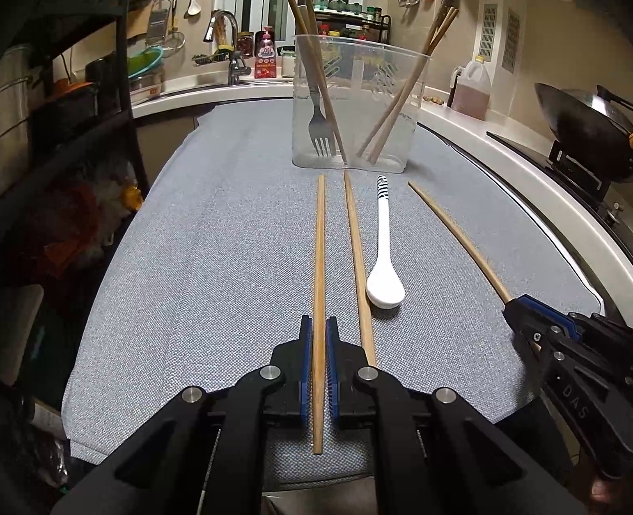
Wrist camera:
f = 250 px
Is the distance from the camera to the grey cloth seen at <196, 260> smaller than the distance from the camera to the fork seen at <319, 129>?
Yes.
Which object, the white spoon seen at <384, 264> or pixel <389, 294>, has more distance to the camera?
It's the white spoon seen at <384, 264>.
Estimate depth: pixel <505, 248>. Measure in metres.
Roughly 0.197 metres.
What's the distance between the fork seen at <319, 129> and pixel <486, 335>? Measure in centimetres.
Best guess: 25.2 centimetres.
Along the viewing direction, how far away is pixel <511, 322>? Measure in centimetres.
13.0 centimetres, roughly.
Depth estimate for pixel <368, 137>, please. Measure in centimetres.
Its depth is about 26.4 centimetres.
